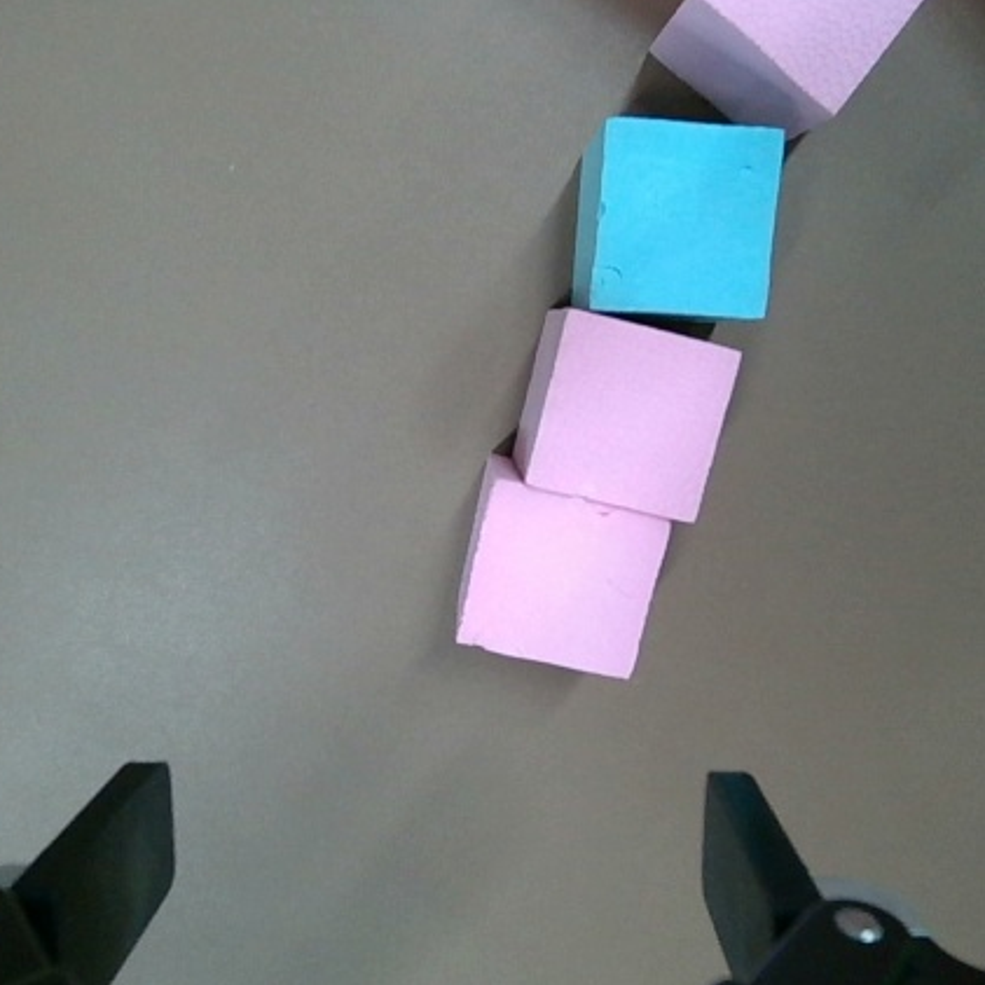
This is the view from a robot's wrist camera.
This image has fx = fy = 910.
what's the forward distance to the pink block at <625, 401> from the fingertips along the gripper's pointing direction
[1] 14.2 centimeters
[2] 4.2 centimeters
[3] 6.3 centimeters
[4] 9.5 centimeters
1
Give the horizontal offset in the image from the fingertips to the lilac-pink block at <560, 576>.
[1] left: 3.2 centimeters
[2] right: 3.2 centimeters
2
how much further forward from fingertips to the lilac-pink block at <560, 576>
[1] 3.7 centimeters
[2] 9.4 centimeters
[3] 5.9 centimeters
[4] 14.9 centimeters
4
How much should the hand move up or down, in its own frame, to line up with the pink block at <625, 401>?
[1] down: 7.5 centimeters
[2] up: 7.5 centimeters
2
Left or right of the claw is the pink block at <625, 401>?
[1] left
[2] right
2
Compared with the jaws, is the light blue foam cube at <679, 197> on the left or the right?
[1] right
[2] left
1
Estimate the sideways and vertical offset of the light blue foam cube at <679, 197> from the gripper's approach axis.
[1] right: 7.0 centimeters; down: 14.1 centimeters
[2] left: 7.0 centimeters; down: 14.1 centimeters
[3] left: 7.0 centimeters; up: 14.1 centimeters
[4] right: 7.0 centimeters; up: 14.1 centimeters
4
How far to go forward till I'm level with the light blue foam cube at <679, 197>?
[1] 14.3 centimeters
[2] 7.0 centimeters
1
